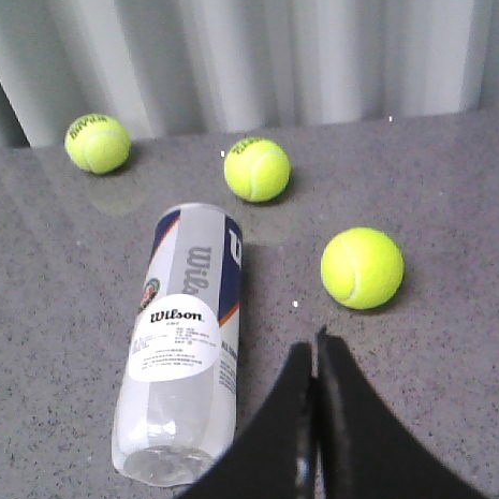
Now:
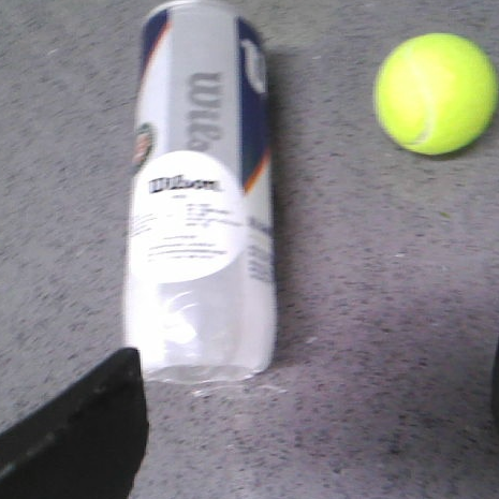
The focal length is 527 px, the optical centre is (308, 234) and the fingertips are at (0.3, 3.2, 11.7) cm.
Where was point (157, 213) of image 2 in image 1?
[154, 334]
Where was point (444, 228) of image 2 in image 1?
[372, 362]
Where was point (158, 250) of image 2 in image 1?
[151, 360]
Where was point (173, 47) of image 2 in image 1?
[179, 231]
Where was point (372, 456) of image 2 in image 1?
out of view
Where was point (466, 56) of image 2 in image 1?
[381, 240]
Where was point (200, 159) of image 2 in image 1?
[190, 299]
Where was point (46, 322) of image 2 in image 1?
[37, 445]
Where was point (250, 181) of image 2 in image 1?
[225, 318]
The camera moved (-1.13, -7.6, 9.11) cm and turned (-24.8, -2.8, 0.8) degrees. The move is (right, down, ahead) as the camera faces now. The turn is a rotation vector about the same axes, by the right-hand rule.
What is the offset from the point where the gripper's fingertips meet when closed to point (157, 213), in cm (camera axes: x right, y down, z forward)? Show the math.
Match in image 1: (154, 334)
Lens distortion: small
Corrected for the turn = (154, 334) rotated by (24.8, 2.8, -0.8) degrees = (180, 104)
Shift in y = 104 - 213 = -109 px
Pixels from centre = 104 - 234 = -130 px
Depth = (focal length * move down - pixels from centre * move ahead) / shift = (527 * (-7.6) - (-130) * 9.11) / (-109) = (-4005.2 - (-1184.3)) / (-109) = -2820.9 / (-109) = 25.9 cm
Right of the camera = (x - centre x) * depth / focal length = (157 - 308) * 25.9 / 527 = -7.4 cm
Down from the camera = (y - centre y) * depth / focal length = (213 - 234) * 25.9 / 527 = -1.0 cm
Offset = (right, down, depth) - fingertips = (-7.4, -1.0, 25.9) - (0.3, 3.2, 11.7) = (-7.7, -4.2, 14.2) cm
Between the fingers? no
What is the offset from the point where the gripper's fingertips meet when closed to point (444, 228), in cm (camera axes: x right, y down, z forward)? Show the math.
Match in image 1: (372, 362)
Lens distortion: small
Corrected for the turn = (372, 362) rotated by (24.8, 2.8, -0.8) degrees = (398, 129)
Shift in y = 129 - 228 = -99 px
Pixels from centre = 129 - 234 = -105 px
Depth = (focal length * move down - pixels from centre * move ahead) / shift = (527 * (-7.6) - (-105) * 9.11) / (-99) = (-4005.2 - (-956.55)) / (-99) = -3048.65 / (-99) = 30.8 cm
Right of the camera = (x - centre x) * depth / focal length = (444 - 308) * 30.8 / 527 = 7.9 cm
Down from the camera = (y - centre y) * depth / focal length = (228 - 234) * 30.8 / 527 = -0.4 cm
Offset = (right, down, depth) - fingertips = (7.9, -0.4, 30.8) - (0.3, 3.2, 11.7) = (7.6, -3.6, 19.1) cm
Between the fingers? no
